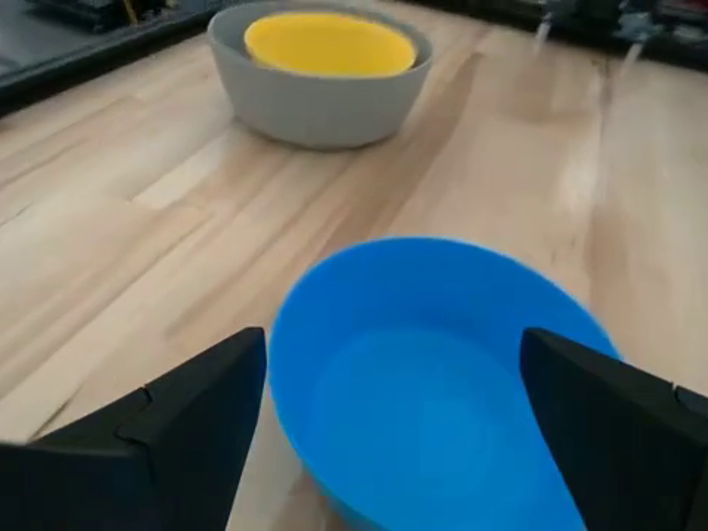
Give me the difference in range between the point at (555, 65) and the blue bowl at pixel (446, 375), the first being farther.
approx. 0.310 meters
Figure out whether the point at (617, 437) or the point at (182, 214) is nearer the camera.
the point at (617, 437)
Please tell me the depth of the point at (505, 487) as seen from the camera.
approx. 0.173 meters
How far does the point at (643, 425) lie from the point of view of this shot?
approx. 0.068 meters
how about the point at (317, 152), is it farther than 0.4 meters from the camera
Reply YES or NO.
NO
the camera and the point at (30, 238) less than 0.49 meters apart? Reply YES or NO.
YES
